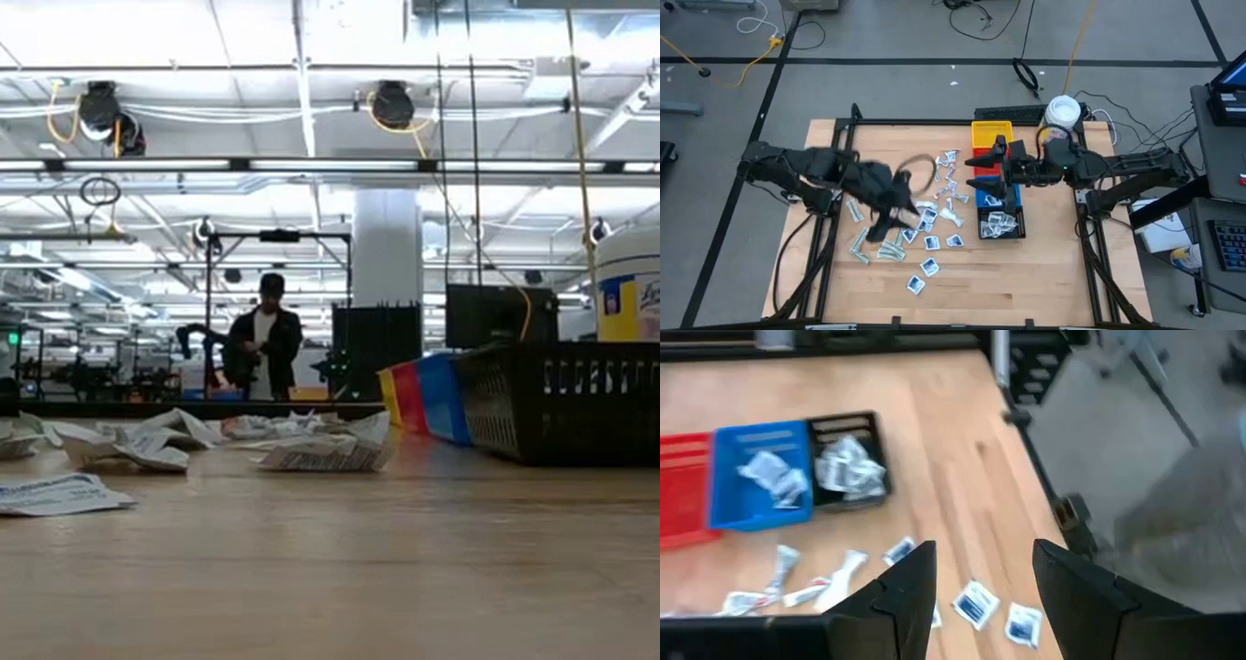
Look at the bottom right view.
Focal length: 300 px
1. How far past the fingertips, in the pointing direction, is the blue bin @ (737, 504), in centimeters?
28.1 centimetres
2. Identify whether the blue bin @ (737, 504) is left or right of the gripper in the image.
Left
